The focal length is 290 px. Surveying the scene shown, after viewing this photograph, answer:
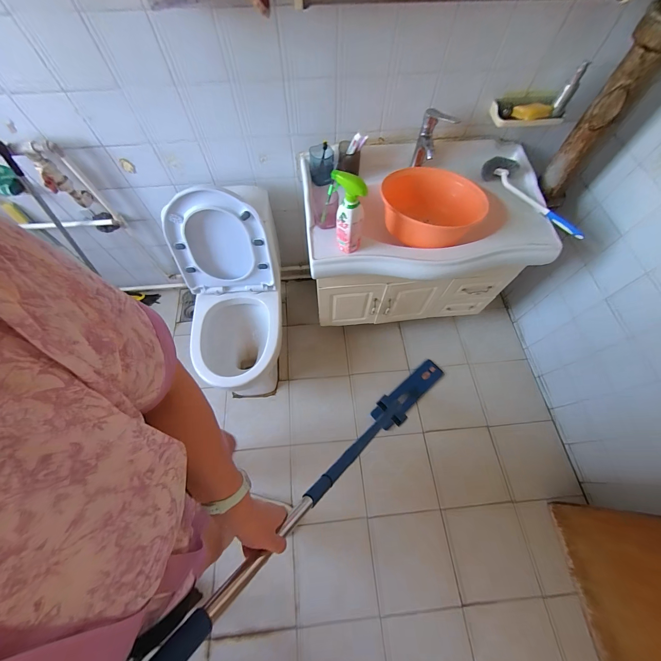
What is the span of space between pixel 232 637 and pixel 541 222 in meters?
1.770

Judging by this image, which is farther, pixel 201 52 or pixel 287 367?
pixel 287 367

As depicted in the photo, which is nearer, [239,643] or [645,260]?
[645,260]

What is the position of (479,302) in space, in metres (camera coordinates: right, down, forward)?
(0.651, -0.123, 1.259)

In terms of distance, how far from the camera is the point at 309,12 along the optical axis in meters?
0.645

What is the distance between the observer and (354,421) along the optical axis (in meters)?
1.300

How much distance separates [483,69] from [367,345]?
3.570 ft

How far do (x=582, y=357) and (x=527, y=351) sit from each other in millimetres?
263

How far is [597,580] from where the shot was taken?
952 mm

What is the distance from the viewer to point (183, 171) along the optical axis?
99.2 centimetres

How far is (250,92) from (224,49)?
0.112m

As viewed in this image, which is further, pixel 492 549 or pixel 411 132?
pixel 492 549

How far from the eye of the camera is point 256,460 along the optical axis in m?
1.299

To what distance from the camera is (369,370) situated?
141.7cm

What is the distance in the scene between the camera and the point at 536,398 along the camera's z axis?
3.785 ft

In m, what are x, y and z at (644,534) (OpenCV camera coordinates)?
(0.915, 0.596, 0.839)

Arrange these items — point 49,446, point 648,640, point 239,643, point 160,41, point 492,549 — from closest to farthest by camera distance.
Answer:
point 49,446
point 160,41
point 648,640
point 239,643
point 492,549

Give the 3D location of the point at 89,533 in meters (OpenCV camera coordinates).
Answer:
(-0.166, 0.140, 0.199)

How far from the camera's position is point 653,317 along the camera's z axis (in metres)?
0.926

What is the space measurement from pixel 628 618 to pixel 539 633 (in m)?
0.295

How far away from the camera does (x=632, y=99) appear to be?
2.520ft

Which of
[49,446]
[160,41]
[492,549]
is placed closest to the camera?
[49,446]

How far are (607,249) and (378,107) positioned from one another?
941mm
